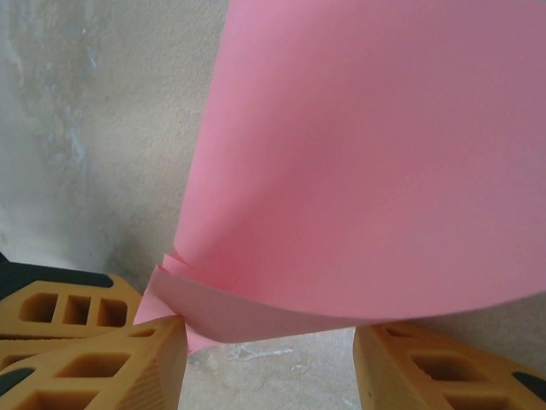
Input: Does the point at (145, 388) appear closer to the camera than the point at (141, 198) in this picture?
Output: yes
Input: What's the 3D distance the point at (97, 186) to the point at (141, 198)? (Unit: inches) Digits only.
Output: 1.3
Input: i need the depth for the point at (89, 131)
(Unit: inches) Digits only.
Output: 6.1
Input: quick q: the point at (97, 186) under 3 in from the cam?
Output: no
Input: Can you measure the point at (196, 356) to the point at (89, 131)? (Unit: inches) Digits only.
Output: 4.3
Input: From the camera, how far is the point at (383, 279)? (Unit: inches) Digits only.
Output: 3.3
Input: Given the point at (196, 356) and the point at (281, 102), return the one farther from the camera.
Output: point at (196, 356)
